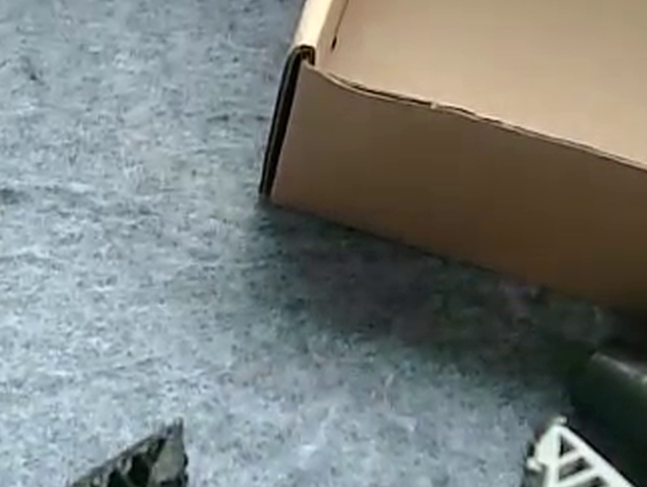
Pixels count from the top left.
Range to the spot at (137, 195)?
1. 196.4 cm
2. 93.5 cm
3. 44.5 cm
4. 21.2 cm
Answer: 4
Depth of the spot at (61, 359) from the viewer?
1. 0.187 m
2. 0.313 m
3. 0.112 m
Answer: 1
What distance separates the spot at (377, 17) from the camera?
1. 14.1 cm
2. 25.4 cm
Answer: 2
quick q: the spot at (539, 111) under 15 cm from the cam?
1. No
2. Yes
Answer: 1
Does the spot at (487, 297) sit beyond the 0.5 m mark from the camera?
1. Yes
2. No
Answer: 2
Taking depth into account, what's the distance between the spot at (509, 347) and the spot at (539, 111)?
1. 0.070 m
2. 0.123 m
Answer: 1
